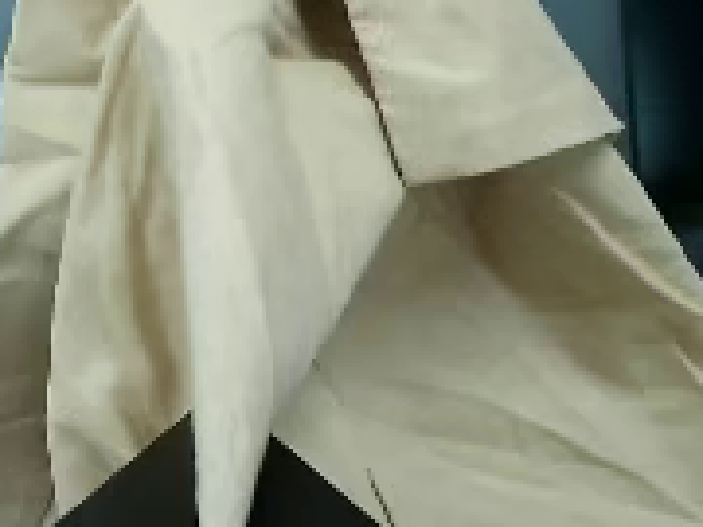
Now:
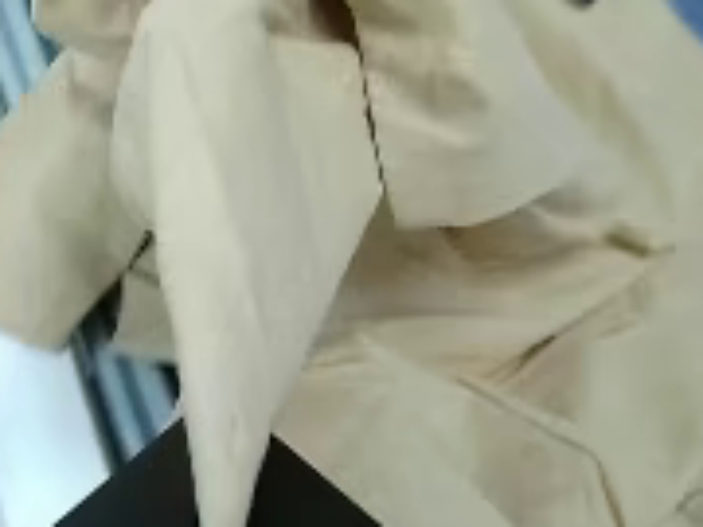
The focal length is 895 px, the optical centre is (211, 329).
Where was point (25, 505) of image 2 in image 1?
out of view
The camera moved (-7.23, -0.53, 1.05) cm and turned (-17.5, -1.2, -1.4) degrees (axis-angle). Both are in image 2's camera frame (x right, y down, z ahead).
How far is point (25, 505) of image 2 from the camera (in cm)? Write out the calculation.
Match in image 1: out of view, so can't triangulate
Depth by eye ~ 49.4 cm
